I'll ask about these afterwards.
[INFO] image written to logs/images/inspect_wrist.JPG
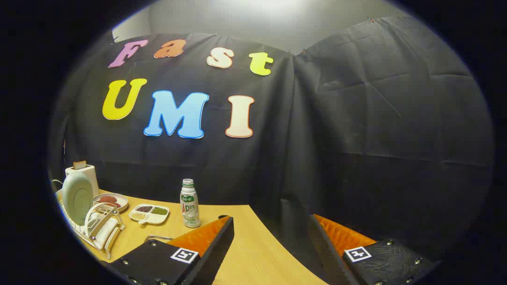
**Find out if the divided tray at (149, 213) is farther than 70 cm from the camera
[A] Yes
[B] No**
B

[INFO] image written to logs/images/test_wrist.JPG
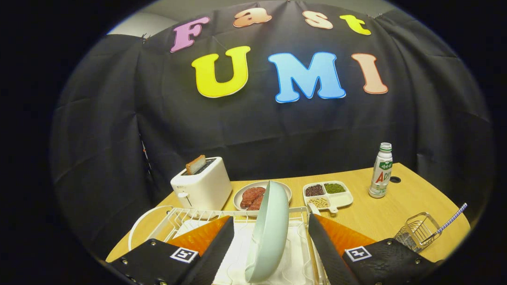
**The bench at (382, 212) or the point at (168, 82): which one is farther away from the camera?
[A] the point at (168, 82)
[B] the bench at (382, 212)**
A

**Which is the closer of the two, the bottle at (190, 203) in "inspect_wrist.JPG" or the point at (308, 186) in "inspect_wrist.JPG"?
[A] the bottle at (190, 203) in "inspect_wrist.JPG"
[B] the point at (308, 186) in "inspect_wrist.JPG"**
A

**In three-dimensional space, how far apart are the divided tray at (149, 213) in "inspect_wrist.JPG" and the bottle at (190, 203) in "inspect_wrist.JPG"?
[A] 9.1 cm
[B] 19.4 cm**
B

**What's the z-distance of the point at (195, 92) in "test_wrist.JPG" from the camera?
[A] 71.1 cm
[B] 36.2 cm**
A

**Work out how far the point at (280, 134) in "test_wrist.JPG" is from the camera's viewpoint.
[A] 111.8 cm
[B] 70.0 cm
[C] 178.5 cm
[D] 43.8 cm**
B

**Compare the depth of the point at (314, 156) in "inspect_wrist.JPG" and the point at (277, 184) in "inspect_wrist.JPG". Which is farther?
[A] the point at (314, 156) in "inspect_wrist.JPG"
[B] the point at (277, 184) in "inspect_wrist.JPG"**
B

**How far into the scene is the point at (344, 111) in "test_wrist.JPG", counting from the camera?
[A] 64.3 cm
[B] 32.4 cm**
A

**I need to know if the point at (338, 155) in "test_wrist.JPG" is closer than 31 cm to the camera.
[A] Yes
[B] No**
B

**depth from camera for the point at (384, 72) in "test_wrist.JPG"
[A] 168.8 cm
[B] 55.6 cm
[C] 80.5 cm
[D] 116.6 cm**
B

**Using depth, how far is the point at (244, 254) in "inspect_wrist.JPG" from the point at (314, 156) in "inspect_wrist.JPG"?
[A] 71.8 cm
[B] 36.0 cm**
A

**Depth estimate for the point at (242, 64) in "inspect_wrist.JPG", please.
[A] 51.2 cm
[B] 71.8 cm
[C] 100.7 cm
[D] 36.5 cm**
C

